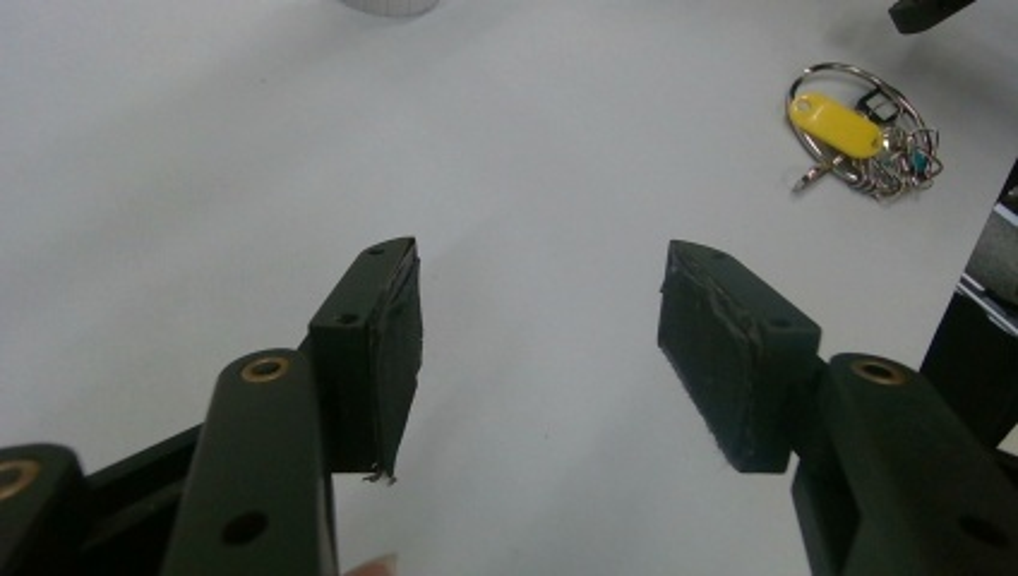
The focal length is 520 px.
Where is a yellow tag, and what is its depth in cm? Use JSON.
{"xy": [831, 123], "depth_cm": 25.9}
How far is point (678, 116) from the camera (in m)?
0.253
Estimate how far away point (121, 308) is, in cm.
15.6
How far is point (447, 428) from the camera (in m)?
0.164
